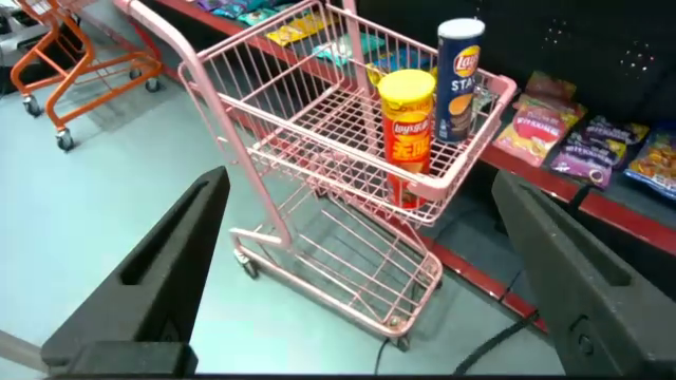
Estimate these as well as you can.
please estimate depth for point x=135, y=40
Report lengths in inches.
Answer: 85.0 inches
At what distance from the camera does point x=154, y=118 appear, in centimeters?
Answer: 175.1 centimeters
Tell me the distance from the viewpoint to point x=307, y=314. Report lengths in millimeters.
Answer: 1069 millimeters
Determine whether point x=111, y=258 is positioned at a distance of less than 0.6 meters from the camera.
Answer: No
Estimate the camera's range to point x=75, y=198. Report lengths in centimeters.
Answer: 147.8 centimeters
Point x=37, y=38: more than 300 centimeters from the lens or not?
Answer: No
